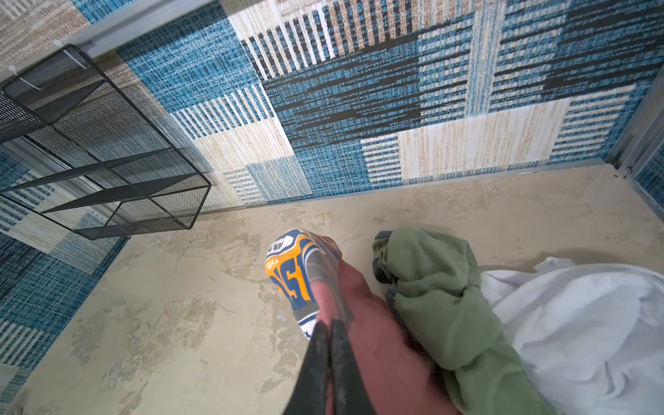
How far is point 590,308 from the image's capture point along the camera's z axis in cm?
23.8

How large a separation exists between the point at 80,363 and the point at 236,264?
0.353m

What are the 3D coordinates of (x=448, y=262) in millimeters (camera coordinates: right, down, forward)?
(136, 62, 266)

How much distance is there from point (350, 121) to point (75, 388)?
694 mm

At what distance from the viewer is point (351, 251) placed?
1.401ft

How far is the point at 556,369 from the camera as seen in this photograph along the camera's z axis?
0.210 meters

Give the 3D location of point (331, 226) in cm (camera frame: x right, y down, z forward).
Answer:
(0.6, 4.2, 48.0)

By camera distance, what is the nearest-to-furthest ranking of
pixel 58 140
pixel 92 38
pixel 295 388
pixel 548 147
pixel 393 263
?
pixel 295 388 < pixel 393 263 < pixel 92 38 < pixel 548 147 < pixel 58 140

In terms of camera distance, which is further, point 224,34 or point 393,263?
point 224,34

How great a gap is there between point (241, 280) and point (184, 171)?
0.295 meters

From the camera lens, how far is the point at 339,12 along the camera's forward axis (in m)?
0.316

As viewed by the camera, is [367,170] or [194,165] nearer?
[367,170]

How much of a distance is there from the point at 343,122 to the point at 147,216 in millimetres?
587

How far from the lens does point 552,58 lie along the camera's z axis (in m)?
0.322

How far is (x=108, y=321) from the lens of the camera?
51.5 centimetres

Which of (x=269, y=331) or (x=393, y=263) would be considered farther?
(x=269, y=331)

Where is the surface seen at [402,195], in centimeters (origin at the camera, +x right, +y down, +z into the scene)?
(14.8, -1.6, 46.9)

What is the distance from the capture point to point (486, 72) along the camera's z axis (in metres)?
0.345

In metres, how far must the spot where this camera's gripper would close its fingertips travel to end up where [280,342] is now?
0.322

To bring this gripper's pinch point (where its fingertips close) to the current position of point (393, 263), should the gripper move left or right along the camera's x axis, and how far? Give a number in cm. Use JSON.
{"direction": "right", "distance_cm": 8.5}

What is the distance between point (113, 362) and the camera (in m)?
0.444

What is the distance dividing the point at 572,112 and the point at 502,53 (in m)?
0.158

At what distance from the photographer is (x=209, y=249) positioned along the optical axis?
1.817 ft

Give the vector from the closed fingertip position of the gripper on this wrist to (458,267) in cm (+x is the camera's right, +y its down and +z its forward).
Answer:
(14.8, 1.6, 16.9)

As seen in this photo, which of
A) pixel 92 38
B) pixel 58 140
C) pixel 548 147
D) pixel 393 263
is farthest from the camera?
pixel 58 140

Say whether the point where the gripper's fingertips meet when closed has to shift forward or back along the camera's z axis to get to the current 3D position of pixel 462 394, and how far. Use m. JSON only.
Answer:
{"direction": "forward", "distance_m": 0.112}

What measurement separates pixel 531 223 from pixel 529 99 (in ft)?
0.592
